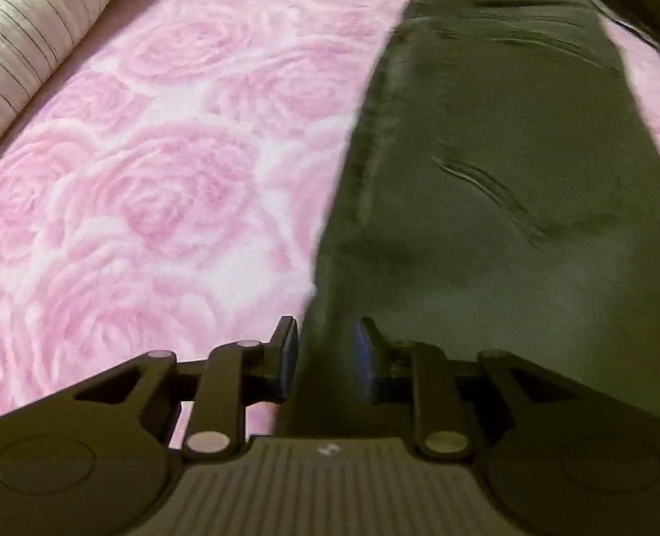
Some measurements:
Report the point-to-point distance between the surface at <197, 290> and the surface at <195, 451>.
0.147 metres
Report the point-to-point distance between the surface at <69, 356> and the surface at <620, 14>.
0.617 metres
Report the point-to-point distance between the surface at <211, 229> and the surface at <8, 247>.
0.159 metres
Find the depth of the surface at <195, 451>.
0.064 metres
